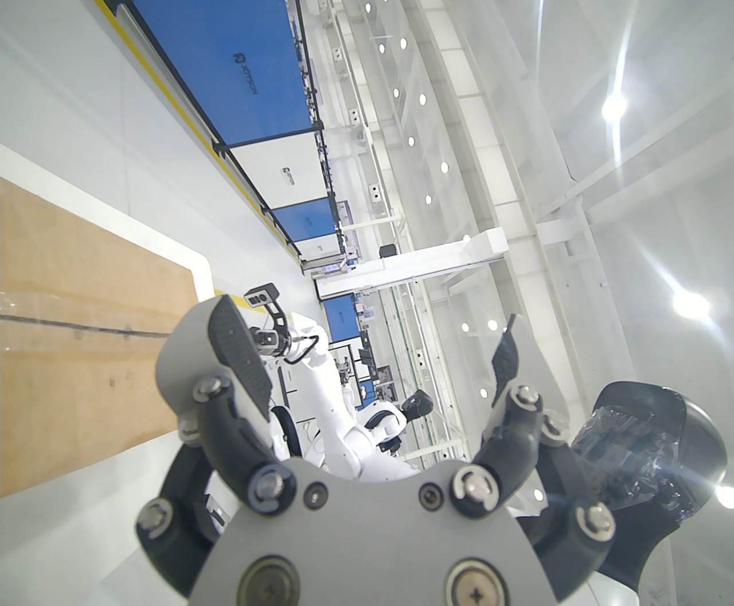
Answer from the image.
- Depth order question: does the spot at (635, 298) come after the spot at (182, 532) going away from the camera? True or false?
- True.
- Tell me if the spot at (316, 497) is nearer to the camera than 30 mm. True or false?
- False.
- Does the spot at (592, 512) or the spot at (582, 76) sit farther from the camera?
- When the spot at (592, 512) and the spot at (582, 76) are compared by camera distance, the farther is the spot at (582, 76).
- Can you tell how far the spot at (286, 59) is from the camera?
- The distance from the camera to the spot at (286, 59) is 2121 mm.
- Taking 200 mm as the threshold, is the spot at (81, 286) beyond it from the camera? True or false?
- True.
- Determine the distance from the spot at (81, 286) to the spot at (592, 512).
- The spot at (81, 286) and the spot at (592, 512) sit about 385 mm from each other.
